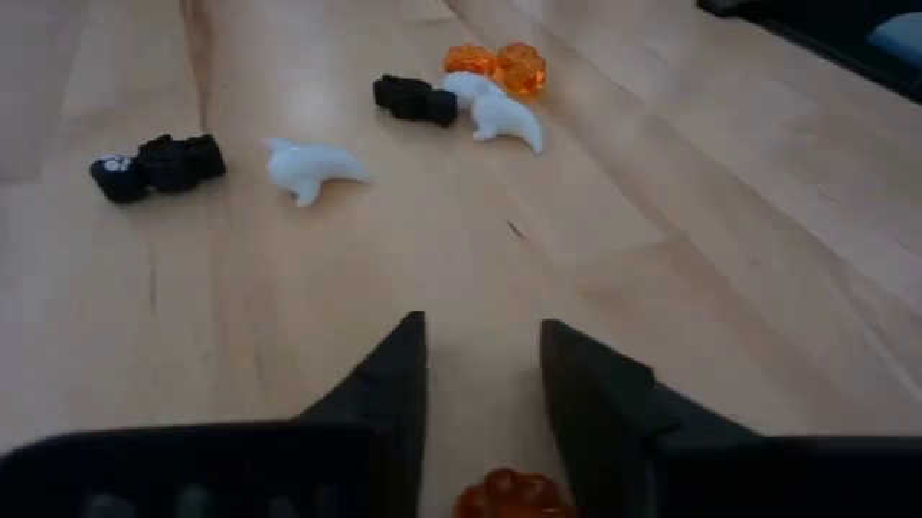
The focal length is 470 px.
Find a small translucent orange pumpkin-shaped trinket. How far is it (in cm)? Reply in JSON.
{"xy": [513, 495], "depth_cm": 8.7}
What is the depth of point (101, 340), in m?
0.11
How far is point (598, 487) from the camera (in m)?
0.08
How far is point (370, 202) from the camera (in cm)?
15.3
